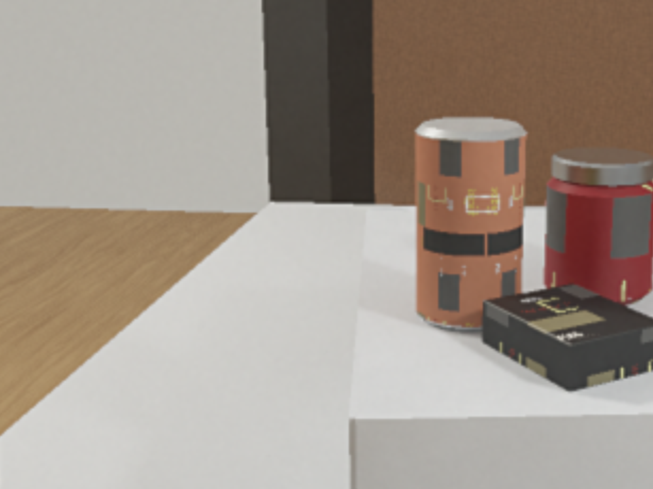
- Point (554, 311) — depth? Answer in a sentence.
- The camera sees point (554, 311) at a depth of 55.4 centimetres.
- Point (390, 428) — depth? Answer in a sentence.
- The camera sees point (390, 428) at a depth of 49.3 centimetres.
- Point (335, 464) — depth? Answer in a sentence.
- The camera sees point (335, 464) at a depth of 81.4 centimetres.
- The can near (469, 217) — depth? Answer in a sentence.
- The camera sees the can near (469, 217) at a depth of 58.1 centimetres.
